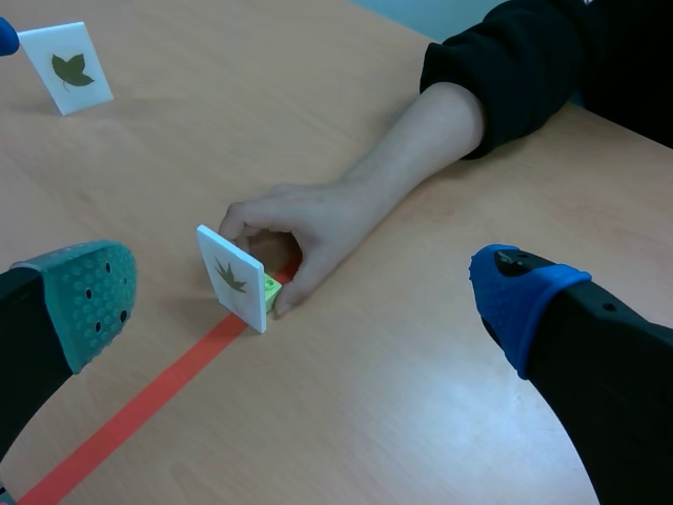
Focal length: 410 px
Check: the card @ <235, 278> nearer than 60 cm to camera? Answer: Yes
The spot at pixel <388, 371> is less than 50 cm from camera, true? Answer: Yes
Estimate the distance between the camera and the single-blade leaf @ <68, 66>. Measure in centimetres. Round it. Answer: Around 44 cm.
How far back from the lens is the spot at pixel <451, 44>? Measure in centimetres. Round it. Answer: 43 cm or so.
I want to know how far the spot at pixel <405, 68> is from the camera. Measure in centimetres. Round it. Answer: Looks like 58 cm.
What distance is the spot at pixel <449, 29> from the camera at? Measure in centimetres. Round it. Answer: Estimated at 94 cm.
